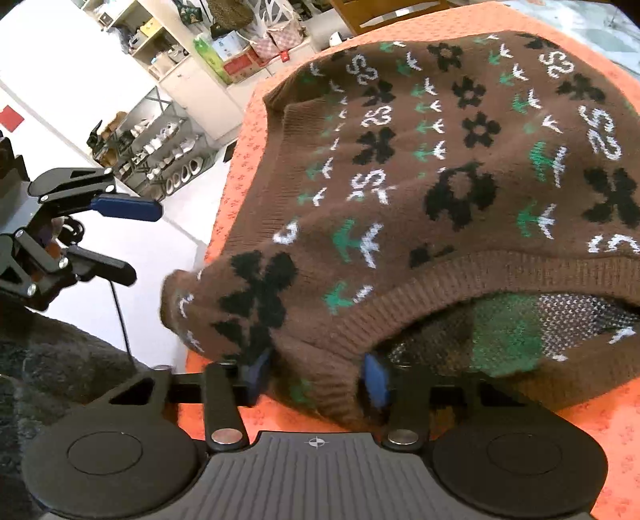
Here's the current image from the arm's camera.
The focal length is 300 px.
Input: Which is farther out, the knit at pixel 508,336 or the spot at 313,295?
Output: The spot at 313,295.
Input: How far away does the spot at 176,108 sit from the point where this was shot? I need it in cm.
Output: 197.9 cm.
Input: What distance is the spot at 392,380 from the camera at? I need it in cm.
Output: 8.8 cm.
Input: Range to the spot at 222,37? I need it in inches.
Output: 64.3 in.
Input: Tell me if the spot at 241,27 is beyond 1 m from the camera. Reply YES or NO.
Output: YES.
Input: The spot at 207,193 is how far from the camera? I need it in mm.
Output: 2135 mm.
